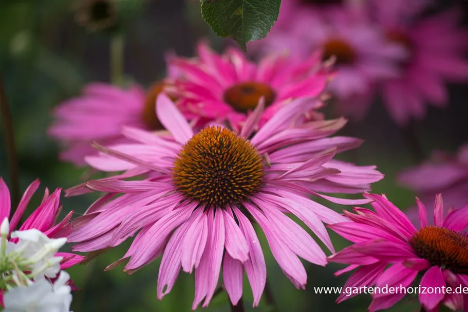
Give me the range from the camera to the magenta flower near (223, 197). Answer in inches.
11.4 in
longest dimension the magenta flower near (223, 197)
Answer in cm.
11.2 cm
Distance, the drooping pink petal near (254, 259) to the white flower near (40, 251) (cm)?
6.9 cm
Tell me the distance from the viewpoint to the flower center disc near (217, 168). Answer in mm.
296 mm
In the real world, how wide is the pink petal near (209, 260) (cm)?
0.6 cm
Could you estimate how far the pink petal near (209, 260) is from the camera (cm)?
25.9 cm
